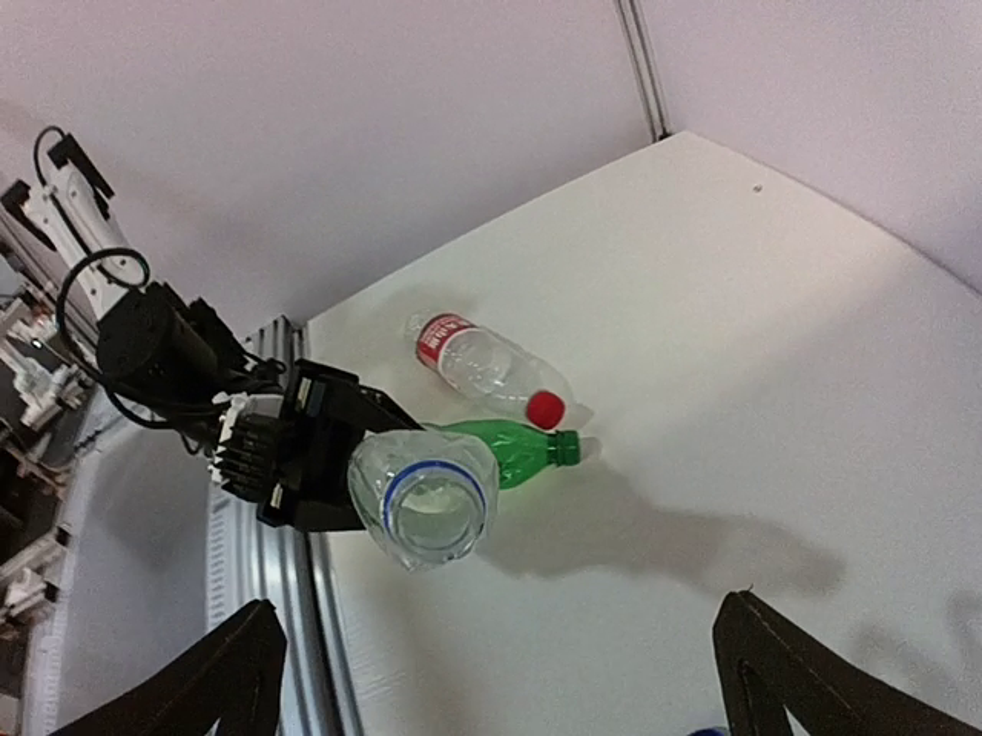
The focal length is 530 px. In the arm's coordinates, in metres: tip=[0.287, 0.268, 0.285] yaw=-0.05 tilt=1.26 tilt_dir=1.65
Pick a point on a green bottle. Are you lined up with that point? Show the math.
Green bottle: at (527, 451)
Going straight down, the gripper lands at: (656, 730)
Offset right in the image ≈ -0.066 m
Offset up in the image ≈ 0.229 m
Image right, in the arm's axes = (cos(yaw), sin(yaw)) = (cos(-0.05), sin(-0.05)) = (0.999, -0.050)
Image up, in the arm's axes = (-sin(yaw), cos(yaw)) = (0.050, 0.999)
Move = offset right * image right + offset up * image up = -0.066 * (0.999, -0.050) + 0.229 * (0.050, 0.999) = (-0.054, 0.232) m
Target = tip + move = (0.287, 0.268) + (-0.054, 0.232) = (0.233, 0.500) m
Distance to move = sqrt((-0.054)^2 + 0.232^2) = 0.238 m
Lined up (within 0.02 m)? 0.238 >= 0.02, so no
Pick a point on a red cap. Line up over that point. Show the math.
Red cap: at (543, 410)
Going straight down, the gripper lands at: (656, 730)
Offset right in the image ≈ -0.046 m
Offset up in the image ≈ 0.261 m
Image right, in the arm's axes = (cos(yaw), sin(yaw)) = (cos(-0.05), sin(-0.05)) = (0.999, -0.050)
Image up, in the arm's axes = (-sin(yaw), cos(yaw)) = (0.050, 0.999)
Move = offset right * image right + offset up * image up = -0.046 * (0.999, -0.050) + 0.261 * (0.050, 0.999) = (-0.033, 0.263) m
Target = tip + move = (0.287, 0.268) + (-0.033, 0.263) = (0.254, 0.531) m
Distance to move = sqrt((-0.033)^2 + 0.263^2) = 0.265 m
Lined up to begin with (within 0.02 m)? 0.265 >= 0.02, so no
